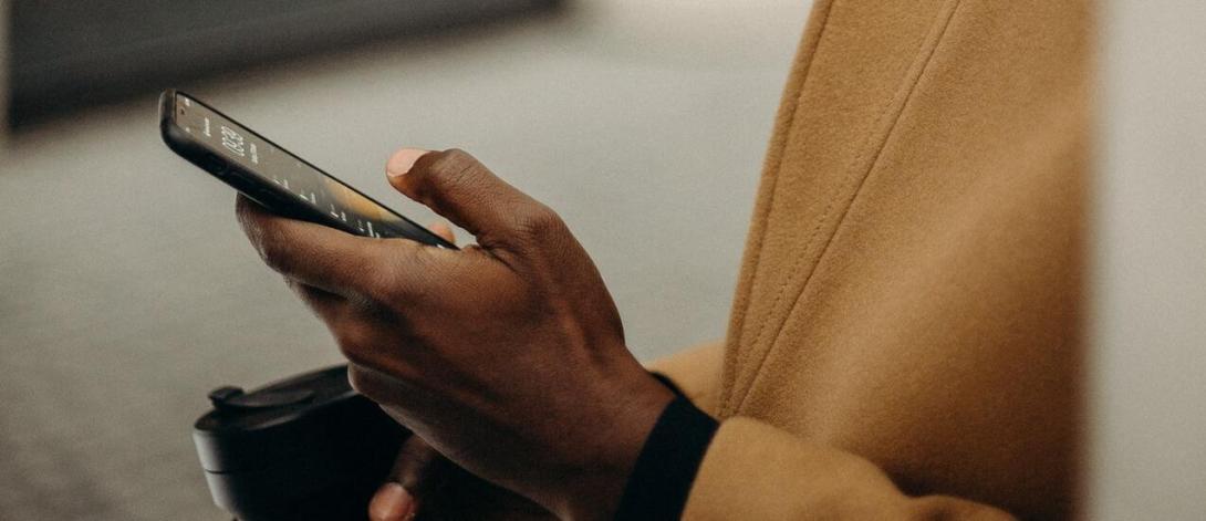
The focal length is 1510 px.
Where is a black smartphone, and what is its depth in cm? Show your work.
Location: (276, 174)
Edges: (159, 114), (454, 249)
Apparent size = √((454 - 159)² + (249 - 114)²) = 324 px
True size ≈ 12.5 cm
Depth = focal length · true size / apparent size = 1510 · 12.5 / 324 = 58.3 cm
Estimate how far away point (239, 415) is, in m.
0.68
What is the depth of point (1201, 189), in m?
0.45
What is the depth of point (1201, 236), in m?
0.46
